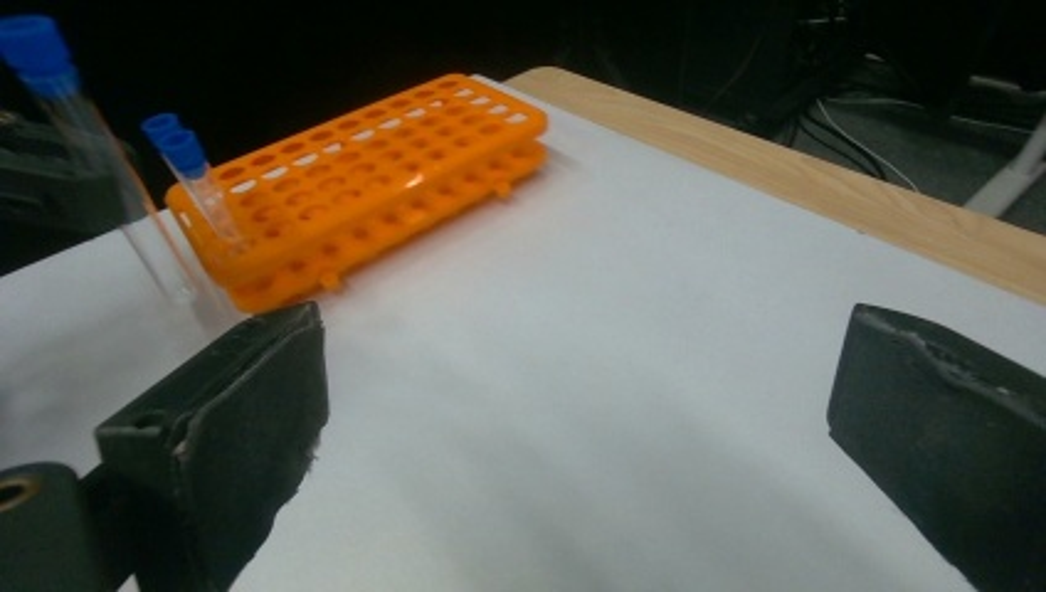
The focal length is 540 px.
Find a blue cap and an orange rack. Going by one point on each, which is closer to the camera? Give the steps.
Blue cap: at (178, 146), depth ~ 25.0 cm
Orange rack: at (339, 191), depth ~ 33.6 cm
Depths: 25.0 < 33.6
Closer to the camera: blue cap
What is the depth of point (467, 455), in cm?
25.0
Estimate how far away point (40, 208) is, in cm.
18.3
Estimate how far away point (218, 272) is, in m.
0.292
